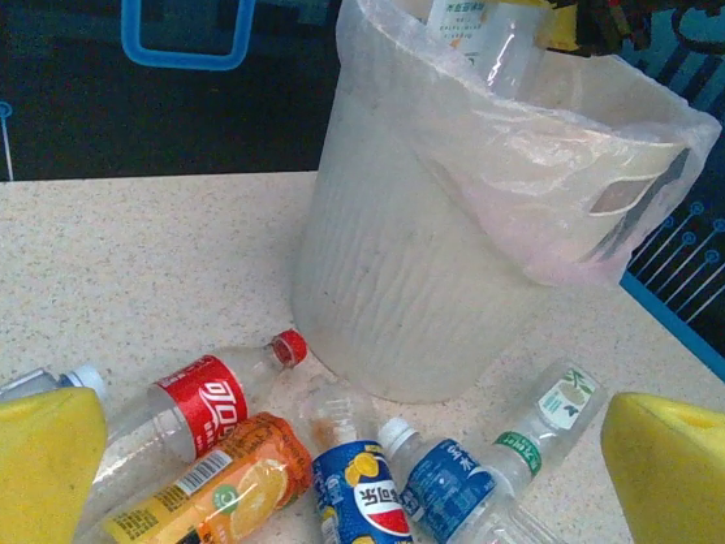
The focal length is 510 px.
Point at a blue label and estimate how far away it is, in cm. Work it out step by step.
Pixel: (358, 501)
Edge pixels: (318, 503), (395, 490)
Size in the image = sqrt((395 - 318)^2 + (503 - 490)^2) = 78 px
Physical size: about 5.3 cm
Depth = focal length * physical size / size in the image = 510 * 5.3 / 78 = 34.7 cm
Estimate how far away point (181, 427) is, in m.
0.337
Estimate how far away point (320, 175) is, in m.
0.420
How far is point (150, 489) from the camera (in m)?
0.317
